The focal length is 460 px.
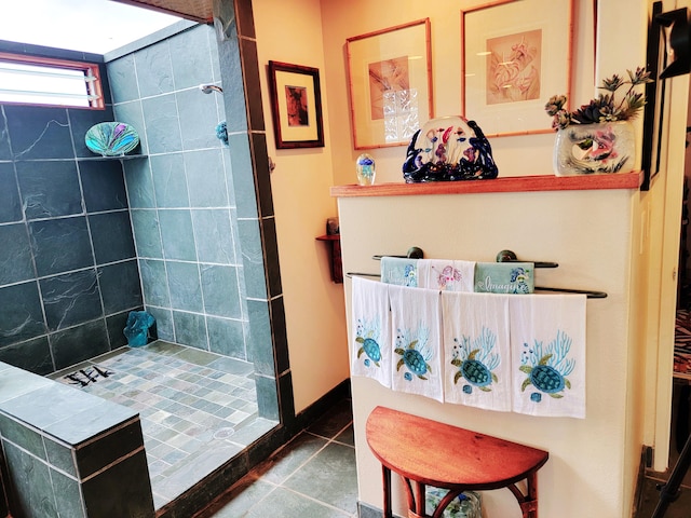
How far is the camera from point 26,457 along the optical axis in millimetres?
1591

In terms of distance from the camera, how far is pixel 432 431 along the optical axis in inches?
58.4

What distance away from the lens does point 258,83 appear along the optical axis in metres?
2.09

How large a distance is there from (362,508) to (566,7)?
210 cm

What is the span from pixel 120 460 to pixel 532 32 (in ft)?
7.16

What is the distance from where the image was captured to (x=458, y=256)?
54.9 inches

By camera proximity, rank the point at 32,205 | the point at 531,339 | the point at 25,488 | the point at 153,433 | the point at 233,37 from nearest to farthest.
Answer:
the point at 531,339
the point at 25,488
the point at 233,37
the point at 153,433
the point at 32,205

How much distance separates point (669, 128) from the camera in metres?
1.72

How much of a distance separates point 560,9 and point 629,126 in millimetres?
915

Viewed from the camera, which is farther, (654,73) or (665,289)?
(665,289)

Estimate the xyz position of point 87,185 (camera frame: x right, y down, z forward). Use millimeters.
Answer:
(-1892, -543, 3365)

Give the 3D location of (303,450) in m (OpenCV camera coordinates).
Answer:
(-0.21, 0.96, 2.29)

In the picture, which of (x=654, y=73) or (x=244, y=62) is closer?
(x=654, y=73)

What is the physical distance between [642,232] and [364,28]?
1.59m

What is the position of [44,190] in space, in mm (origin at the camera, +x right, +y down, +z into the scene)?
(-2052, -468, 3125)

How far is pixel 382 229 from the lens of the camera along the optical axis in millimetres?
1536

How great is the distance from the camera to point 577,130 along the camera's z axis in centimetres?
117

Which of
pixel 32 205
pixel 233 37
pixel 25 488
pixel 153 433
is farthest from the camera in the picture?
pixel 32 205

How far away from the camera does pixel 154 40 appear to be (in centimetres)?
311

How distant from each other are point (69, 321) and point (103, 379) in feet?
1.81

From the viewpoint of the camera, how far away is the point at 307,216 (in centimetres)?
243

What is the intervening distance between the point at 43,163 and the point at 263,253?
6.58ft

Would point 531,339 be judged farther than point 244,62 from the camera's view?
No
